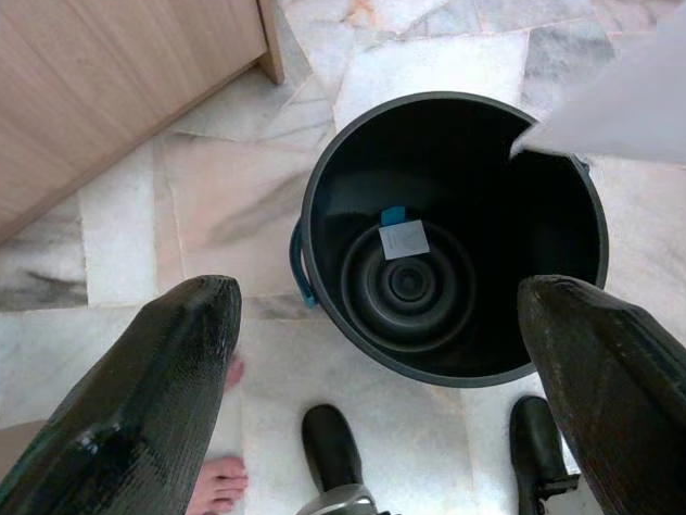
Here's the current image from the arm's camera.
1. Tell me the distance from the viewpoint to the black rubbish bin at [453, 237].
Approximately 67.1 cm.
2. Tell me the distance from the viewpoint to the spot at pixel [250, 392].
Approximately 64.5 cm.
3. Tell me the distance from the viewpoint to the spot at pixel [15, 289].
Approximately 68.0 cm.
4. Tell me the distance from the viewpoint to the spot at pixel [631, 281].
Approximately 69.8 cm.
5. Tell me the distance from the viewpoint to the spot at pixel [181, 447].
Approximately 7.1 cm.
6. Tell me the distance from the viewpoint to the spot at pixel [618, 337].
Approximately 6.6 cm.
